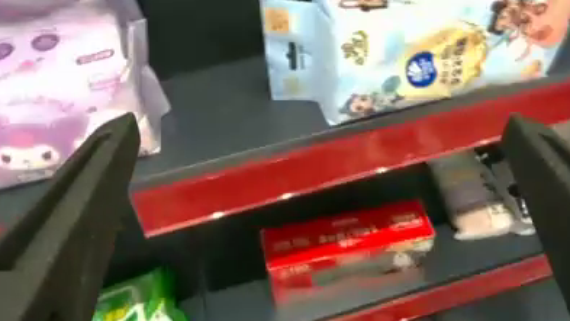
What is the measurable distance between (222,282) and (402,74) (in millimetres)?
531

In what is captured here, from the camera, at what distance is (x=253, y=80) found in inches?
17.63

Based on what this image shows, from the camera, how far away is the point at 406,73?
1.193ft

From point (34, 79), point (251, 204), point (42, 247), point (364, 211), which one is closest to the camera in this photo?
point (42, 247)

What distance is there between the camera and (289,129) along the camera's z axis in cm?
40.2

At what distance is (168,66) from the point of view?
474 millimetres

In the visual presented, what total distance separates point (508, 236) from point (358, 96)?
53.7cm

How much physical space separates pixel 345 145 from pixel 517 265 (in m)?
0.517

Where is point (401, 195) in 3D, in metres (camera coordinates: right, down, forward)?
(0.205, 0.062, 0.845)

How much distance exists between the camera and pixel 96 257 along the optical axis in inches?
3.88

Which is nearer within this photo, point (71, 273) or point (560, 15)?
point (71, 273)

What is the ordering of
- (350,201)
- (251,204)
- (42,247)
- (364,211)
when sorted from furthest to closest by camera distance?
(350,201) → (364,211) → (251,204) → (42,247)

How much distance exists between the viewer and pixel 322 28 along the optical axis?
340 millimetres

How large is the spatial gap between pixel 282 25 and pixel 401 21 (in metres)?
0.091

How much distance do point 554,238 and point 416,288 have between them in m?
0.681

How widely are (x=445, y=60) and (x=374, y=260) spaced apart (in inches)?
15.00

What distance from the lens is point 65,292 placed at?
0.277ft

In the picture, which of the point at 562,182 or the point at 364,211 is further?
the point at 364,211

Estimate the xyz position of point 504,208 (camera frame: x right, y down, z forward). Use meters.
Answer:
(0.355, 0.078, 0.771)

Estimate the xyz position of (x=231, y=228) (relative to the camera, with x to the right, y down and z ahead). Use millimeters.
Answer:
(-96, 120, 841)

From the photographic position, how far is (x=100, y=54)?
1.075 feet

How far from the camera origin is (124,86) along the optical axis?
0.335m
